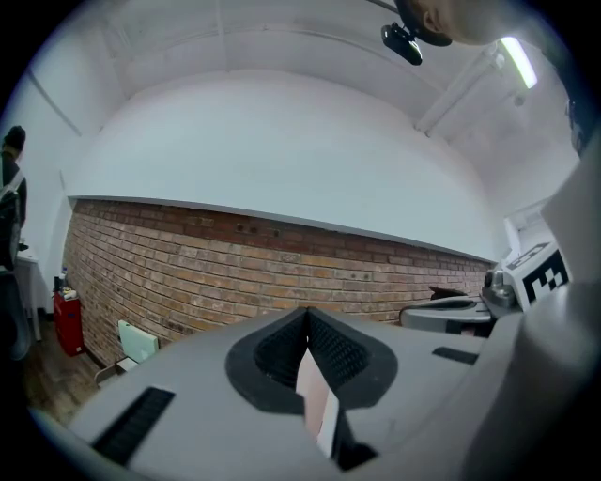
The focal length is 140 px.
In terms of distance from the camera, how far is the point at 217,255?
0.65 metres

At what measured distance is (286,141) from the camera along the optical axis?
710 millimetres

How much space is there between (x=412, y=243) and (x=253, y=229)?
958 millimetres

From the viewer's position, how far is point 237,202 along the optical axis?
589mm

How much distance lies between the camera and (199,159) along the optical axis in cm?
60.4

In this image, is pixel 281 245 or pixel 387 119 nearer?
pixel 281 245

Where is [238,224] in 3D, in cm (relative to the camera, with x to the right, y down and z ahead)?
(-34.7, -8.0, 70.6)

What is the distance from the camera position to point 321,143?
74.7 centimetres

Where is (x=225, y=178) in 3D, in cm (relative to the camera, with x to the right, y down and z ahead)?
(-37.6, -29.2, 60.4)

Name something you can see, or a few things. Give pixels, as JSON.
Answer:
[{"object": "pink holder", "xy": [317, 404]}]

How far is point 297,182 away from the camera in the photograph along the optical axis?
0.66m

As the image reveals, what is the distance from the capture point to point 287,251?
720mm

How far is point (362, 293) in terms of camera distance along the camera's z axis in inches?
28.95

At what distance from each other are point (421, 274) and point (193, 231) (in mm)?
1485

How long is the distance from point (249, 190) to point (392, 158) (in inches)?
38.89

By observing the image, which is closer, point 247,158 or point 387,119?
point 247,158

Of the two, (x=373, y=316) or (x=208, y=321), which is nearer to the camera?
(x=208, y=321)

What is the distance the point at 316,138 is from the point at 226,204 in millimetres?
644
